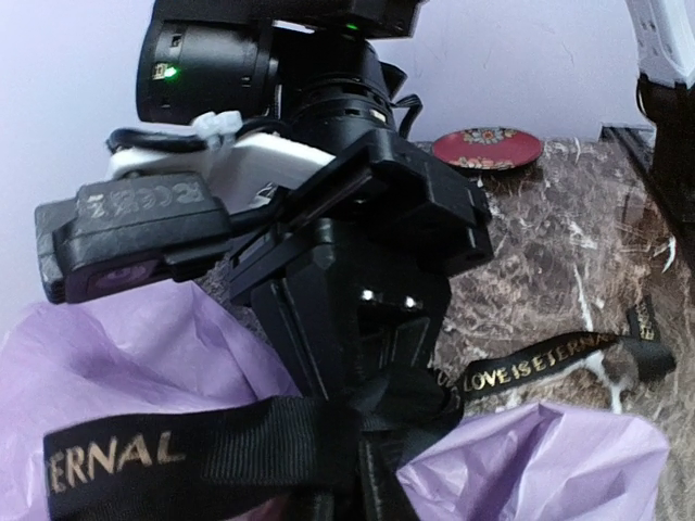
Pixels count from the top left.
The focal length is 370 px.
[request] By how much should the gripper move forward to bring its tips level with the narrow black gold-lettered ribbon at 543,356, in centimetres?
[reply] 11.2 centimetres
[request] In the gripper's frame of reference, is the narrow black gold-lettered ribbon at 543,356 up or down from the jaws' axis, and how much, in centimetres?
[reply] down by 5.9 centimetres
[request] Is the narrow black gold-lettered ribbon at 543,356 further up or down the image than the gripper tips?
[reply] up
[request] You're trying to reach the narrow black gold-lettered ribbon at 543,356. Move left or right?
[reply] right
